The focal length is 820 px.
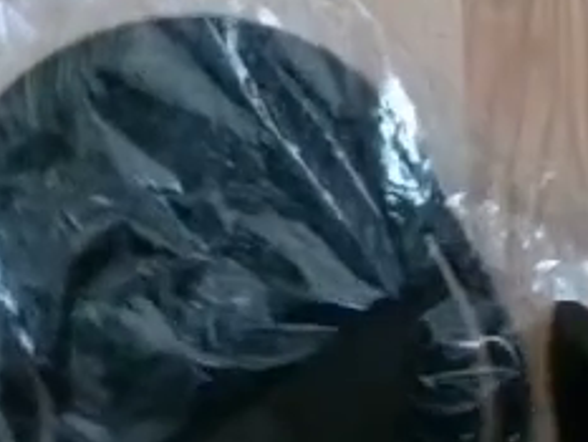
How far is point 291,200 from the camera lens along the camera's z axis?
0.368 ft

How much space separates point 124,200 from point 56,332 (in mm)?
20

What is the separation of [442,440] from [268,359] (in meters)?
0.03

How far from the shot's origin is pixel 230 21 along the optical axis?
0.12m

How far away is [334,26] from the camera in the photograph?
0.406 ft

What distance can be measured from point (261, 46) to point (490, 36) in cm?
3.5

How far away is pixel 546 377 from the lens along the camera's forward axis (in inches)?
4.28

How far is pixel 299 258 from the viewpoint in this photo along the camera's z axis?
11.1 cm

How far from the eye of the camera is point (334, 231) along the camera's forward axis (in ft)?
0.36

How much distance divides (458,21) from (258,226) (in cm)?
4.4

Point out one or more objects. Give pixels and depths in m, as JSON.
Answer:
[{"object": "wrapped disc", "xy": [185, 281], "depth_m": 0.113}]

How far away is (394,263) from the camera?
4.29 inches

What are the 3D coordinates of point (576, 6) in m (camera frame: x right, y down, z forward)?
(0.043, -0.033, 0.119)

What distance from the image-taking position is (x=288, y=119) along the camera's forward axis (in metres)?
0.12

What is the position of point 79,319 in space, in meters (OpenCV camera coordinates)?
(-0.028, 0.013, 0.115)
